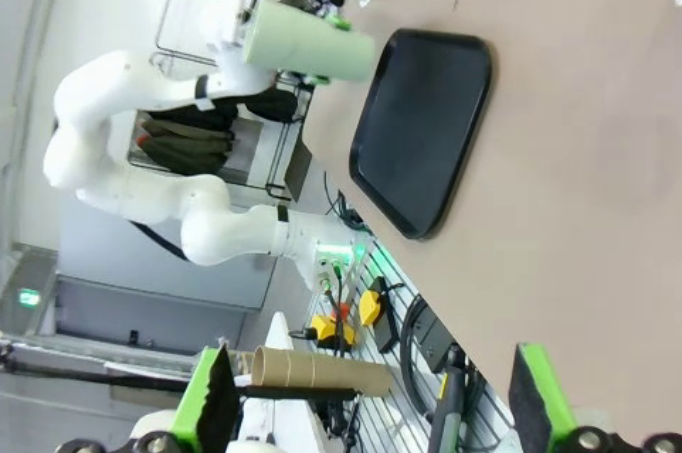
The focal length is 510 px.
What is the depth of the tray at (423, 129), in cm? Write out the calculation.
Physical size ≈ 26.6 cm
Edges: (385, 217), (450, 34)
Size in pixels = √((450 − 385)² + (217 − 34)²) = 194 px
Distance = focal length × physical size / size in pixels = 510 × 26.6 / 194 = 69.9 cm
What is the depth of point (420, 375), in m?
0.84
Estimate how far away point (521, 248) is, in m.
0.47
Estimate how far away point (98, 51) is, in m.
3.93
